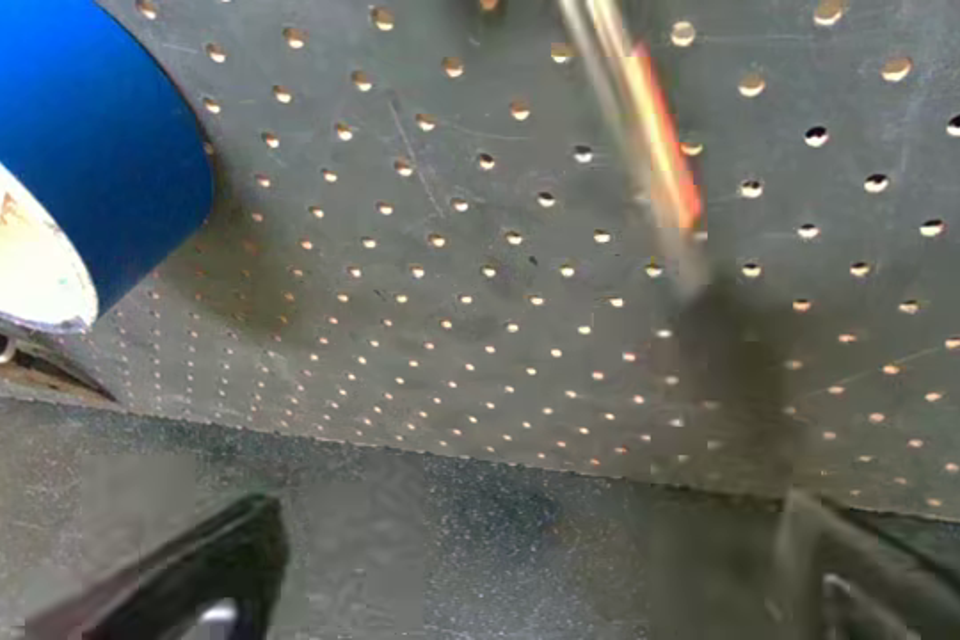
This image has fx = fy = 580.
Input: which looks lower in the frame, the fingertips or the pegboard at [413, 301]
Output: the fingertips
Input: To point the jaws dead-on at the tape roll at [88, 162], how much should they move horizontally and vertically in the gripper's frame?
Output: 12.3 centimetres to the left; 3.9 centimetres up
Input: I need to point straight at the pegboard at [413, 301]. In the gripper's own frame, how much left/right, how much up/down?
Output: 4.8 centimetres to the left; 2.1 centimetres down
